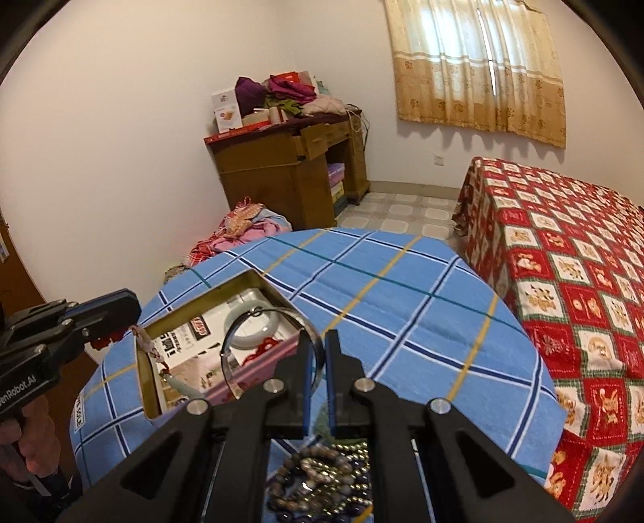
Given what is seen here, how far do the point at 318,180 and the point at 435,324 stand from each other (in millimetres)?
1243

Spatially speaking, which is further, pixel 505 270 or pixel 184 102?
pixel 184 102

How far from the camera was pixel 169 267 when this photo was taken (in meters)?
1.193

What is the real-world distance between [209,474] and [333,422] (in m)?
0.043

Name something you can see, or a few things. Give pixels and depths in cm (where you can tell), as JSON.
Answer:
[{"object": "thin silver bangle", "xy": [257, 342]}, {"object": "round table", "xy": [403, 305], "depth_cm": 28.3}]

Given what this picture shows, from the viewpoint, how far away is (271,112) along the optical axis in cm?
114.4

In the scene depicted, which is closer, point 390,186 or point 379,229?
point 379,229

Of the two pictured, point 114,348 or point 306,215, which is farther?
point 306,215

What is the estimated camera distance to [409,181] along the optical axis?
2028 mm

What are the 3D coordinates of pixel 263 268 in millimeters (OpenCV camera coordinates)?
(-84, -10, 402)

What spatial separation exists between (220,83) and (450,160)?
1861 mm

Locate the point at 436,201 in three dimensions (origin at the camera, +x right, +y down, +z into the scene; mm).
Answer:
(1065, -635, 1905)

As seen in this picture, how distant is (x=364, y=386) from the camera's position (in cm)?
7.7

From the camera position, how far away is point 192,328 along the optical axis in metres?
0.312

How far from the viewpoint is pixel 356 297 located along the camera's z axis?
313 millimetres

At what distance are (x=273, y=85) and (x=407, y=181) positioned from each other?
4.663 feet

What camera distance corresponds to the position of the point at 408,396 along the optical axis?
19.8 centimetres

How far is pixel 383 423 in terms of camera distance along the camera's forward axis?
0.060m
